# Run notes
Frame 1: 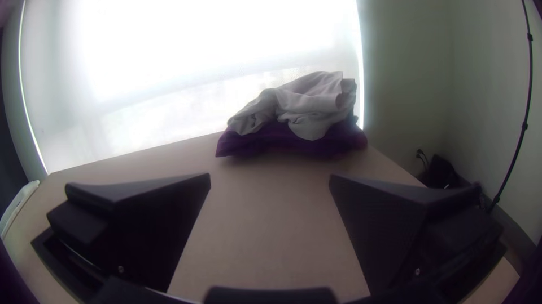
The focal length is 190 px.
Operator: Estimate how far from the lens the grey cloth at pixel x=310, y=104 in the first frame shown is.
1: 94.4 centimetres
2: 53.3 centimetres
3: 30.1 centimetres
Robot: 3
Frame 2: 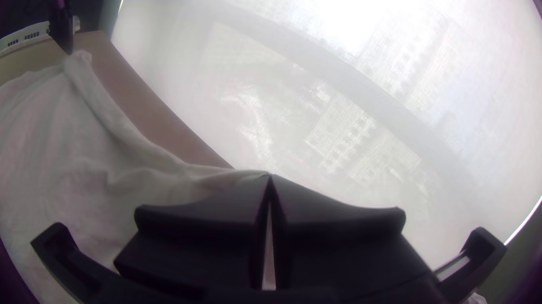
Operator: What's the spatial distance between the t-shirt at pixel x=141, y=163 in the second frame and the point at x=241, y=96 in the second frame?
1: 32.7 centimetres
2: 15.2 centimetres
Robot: 1
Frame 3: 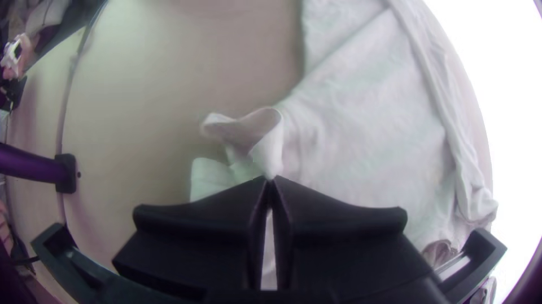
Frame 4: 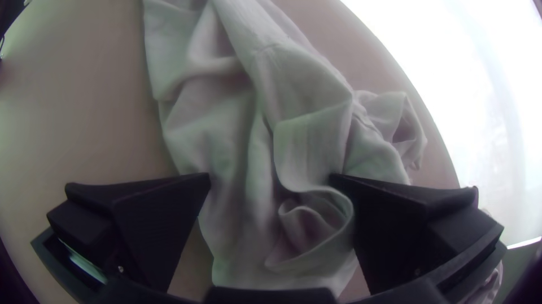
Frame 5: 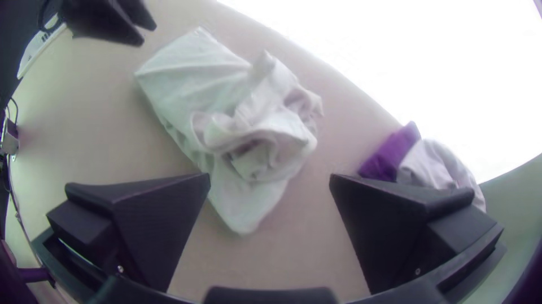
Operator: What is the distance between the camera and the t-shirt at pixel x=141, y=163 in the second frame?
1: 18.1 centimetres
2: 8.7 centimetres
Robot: 1
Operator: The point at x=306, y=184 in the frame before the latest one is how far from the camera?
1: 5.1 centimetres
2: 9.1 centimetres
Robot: 2
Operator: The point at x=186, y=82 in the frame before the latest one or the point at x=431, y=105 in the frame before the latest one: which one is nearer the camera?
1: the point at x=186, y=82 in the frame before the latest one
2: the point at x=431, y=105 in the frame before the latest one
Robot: 1
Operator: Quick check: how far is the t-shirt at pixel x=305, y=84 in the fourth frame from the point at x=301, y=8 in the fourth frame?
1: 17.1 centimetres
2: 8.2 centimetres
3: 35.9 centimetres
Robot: 1
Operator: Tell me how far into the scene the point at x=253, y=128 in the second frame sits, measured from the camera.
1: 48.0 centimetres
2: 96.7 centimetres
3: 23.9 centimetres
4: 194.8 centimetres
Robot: 1
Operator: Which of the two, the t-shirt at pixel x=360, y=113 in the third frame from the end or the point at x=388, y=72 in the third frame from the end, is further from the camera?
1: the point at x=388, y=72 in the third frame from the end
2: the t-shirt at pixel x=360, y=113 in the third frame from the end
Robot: 1
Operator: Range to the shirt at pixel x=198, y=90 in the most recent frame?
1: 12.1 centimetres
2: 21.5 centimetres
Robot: 2
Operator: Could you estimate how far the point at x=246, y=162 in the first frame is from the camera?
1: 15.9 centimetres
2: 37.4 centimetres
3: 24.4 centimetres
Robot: 2
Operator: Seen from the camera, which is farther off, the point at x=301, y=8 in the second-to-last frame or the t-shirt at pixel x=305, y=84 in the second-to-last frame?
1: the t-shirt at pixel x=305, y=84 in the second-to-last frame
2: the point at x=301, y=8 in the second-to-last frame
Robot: 2
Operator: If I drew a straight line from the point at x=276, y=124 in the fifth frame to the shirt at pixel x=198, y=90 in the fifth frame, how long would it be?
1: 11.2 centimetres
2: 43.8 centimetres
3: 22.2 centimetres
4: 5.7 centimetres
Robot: 1
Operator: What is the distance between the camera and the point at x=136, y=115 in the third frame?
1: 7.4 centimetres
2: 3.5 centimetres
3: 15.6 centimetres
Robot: 3
